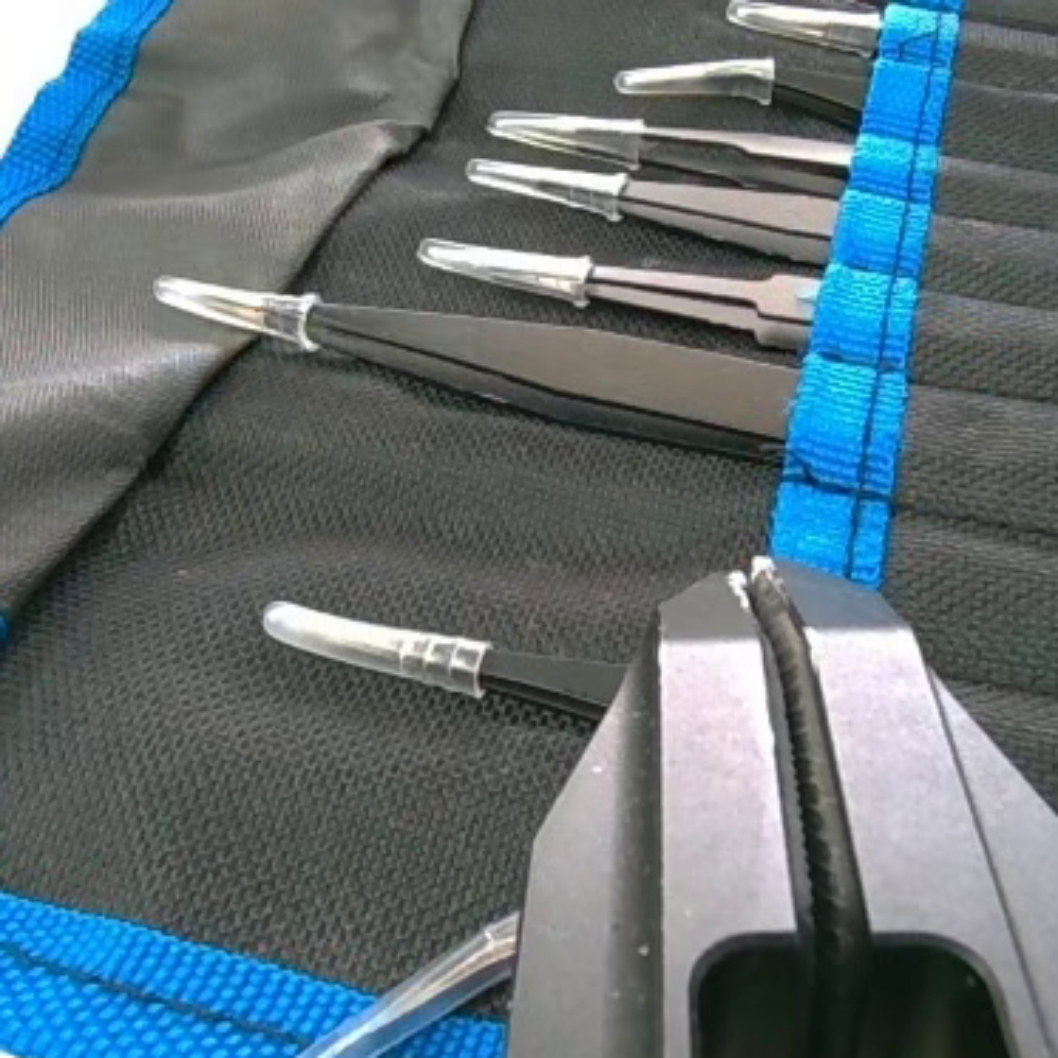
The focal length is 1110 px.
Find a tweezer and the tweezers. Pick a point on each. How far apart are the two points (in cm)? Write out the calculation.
Tweezer: at (770, 307), depth ≈ 15.4 cm
Tweezers: at (642, 390), depth ≈ 13.9 cm
Gap across the image ≈ 2.2 cm
Depth gap = 15.4 − 13.9 = 1.5 cm
Distance = √(gap across the image² + depth gap²) = √(2.2² + 1.5²) = 2.7 cm
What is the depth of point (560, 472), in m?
0.137
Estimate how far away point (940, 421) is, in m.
0.135
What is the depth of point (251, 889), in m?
0.105
